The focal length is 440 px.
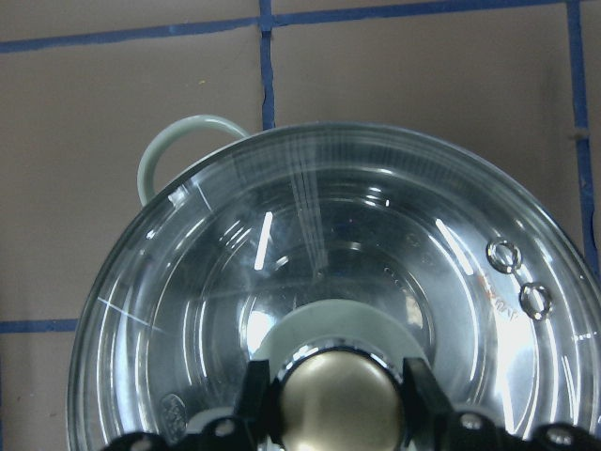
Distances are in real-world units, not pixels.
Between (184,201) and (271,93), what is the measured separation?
16.7cm

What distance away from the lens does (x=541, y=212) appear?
0.203m

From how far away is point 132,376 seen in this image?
0.221 m

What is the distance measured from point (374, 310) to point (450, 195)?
8.1 centimetres

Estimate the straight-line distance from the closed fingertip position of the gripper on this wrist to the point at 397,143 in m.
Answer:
0.115

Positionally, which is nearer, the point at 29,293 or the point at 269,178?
the point at 269,178

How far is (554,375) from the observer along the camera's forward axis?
8.22 inches

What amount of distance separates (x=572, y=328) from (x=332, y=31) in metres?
0.273

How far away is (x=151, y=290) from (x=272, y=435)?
116mm

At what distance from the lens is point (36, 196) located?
0.367 metres

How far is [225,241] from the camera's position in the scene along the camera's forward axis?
0.258 m

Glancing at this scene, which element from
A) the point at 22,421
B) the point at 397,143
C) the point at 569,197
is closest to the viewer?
the point at 397,143

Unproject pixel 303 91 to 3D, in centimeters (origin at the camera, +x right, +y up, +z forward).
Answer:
(0.1, 10.8, 35.3)

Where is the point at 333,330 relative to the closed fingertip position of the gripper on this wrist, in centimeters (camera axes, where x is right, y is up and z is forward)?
(0.0, 1.8, 0.6)

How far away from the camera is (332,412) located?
143mm

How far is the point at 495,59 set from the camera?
0.342 m

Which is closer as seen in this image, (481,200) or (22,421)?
(481,200)

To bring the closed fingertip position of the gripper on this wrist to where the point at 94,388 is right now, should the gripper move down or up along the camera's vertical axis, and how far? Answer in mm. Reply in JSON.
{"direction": "down", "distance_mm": 19}

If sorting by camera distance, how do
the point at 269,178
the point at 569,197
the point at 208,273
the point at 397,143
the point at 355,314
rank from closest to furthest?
the point at 355,314 → the point at 397,143 → the point at 269,178 → the point at 208,273 → the point at 569,197

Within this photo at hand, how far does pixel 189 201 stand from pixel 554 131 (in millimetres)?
283

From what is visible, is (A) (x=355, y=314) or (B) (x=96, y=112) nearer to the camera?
(A) (x=355, y=314)

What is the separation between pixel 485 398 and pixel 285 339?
0.151 m

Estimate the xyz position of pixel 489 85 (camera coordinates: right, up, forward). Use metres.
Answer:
(0.146, 0.109, 0.341)

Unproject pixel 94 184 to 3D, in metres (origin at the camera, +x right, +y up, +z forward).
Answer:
(-0.173, 0.034, 0.364)

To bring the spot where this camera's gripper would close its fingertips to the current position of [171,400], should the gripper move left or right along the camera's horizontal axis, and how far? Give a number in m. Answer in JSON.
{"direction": "left", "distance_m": 0.083}

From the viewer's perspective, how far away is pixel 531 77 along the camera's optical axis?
0.339 metres

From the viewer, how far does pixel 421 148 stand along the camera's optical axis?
0.209m
